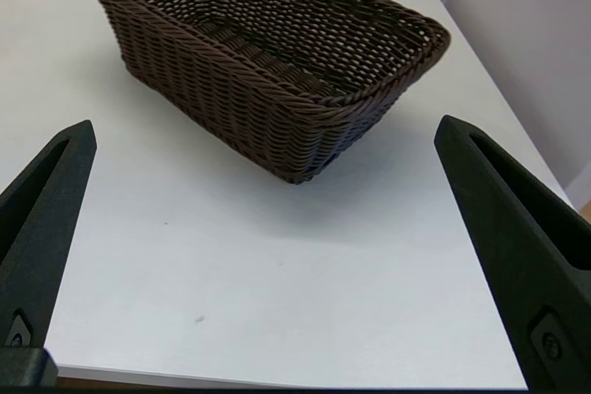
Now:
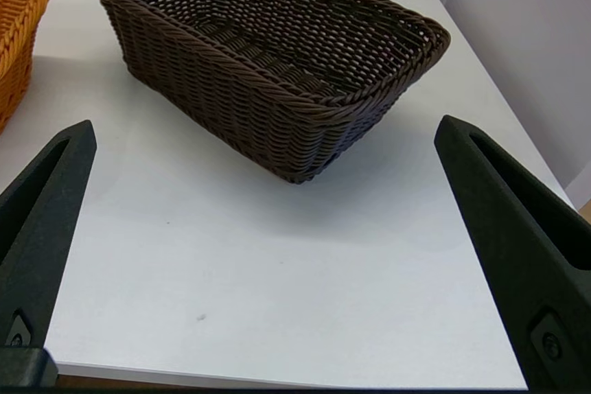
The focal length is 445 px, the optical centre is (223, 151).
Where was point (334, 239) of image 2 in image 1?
[333, 240]
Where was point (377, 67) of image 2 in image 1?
[377, 67]
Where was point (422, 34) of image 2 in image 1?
[422, 34]
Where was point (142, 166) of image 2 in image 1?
[140, 166]
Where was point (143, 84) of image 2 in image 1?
[141, 82]
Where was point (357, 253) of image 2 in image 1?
[356, 254]
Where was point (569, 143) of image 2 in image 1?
[569, 143]
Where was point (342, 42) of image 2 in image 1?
[342, 42]
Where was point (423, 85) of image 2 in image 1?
[422, 85]
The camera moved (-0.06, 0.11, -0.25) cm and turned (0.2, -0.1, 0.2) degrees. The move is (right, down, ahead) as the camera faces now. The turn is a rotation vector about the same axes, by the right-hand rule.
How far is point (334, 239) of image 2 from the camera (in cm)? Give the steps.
Same point in image 1: (333, 240)
Lens distortion: small
Corrected for the turn = (333, 240) rotated by (-0.2, 0.1, -0.2) degrees = (334, 241)
Parallax in y = 241 - 239 = 2 px, too small to triangulate
Estimated depth ~ 32.3 cm
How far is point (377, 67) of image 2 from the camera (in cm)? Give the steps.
Same point in image 1: (377, 67)
Lens distortion: small
Corrected for the turn = (377, 67) rotated by (-0.2, 0.1, -0.2) degrees = (377, 68)
Parallax in y = 68 - 67 = 1 px, too small to triangulate
Estimated depth ~ 41.9 cm
